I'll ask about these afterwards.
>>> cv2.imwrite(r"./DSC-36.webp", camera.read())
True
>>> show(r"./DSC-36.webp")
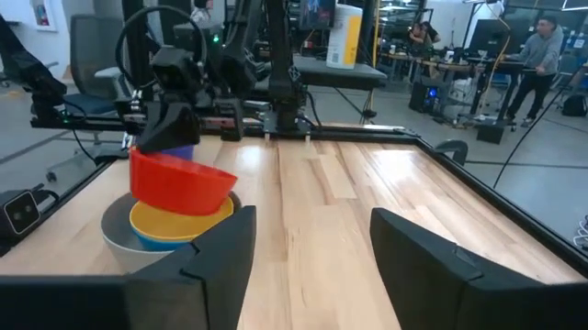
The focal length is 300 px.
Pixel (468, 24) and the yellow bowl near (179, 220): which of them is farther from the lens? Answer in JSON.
{"answer": "pixel (468, 24)"}
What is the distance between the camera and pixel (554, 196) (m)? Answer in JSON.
{"answer_m": 2.57}
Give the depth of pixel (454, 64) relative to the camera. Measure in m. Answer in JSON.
{"answer_m": 4.05}
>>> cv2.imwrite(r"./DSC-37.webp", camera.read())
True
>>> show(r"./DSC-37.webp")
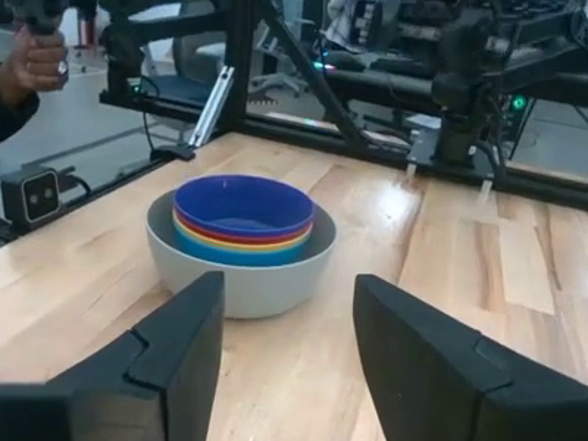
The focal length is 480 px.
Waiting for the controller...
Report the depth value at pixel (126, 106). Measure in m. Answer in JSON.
{"answer_m": 0.88}
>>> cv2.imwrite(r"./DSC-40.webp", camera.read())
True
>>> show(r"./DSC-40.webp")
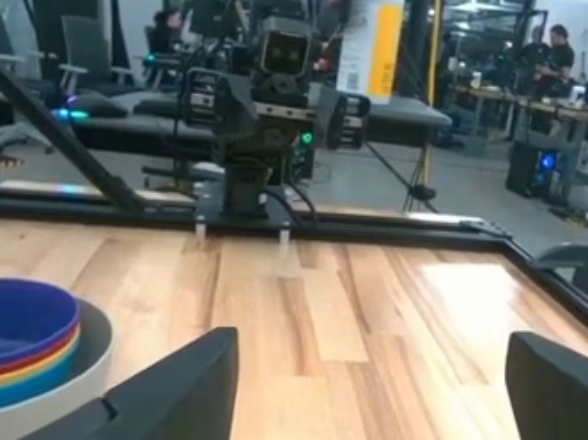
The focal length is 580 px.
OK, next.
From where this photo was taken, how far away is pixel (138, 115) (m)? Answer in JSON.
{"answer_m": 1.21}
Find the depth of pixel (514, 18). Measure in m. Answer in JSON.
{"answer_m": 4.85}
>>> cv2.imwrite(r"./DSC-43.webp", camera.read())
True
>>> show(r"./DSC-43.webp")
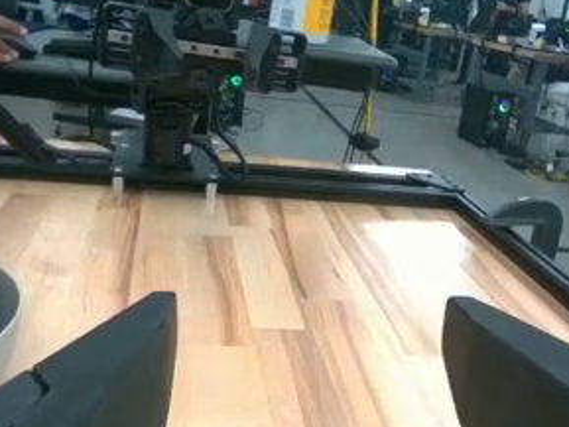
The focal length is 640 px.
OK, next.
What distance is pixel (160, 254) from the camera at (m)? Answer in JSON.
{"answer_m": 0.58}
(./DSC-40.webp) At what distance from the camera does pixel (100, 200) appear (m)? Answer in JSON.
{"answer_m": 0.78}
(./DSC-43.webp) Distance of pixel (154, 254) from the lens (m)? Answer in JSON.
{"answer_m": 0.58}
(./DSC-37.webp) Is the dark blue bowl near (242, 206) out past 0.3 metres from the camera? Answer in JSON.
{"answer": true}
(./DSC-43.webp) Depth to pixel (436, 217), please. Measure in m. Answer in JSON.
{"answer_m": 0.78}
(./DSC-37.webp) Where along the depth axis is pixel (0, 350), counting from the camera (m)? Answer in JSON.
{"answer_m": 0.30}
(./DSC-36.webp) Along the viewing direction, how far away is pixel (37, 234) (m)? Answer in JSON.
{"answer_m": 0.39}
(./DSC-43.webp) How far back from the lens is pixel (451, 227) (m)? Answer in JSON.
{"answer_m": 0.75}
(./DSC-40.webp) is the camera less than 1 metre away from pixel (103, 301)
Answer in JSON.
{"answer": true}
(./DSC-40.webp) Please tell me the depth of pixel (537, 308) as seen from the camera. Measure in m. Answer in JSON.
{"answer_m": 0.62}
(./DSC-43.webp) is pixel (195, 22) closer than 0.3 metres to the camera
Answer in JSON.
{"answer": false}
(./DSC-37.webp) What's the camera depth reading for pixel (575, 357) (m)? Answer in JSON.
{"answer_m": 0.39}
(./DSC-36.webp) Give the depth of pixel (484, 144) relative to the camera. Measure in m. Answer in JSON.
{"answer_m": 3.69}
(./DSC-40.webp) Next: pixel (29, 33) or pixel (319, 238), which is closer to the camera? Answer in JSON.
{"answer": "pixel (319, 238)"}
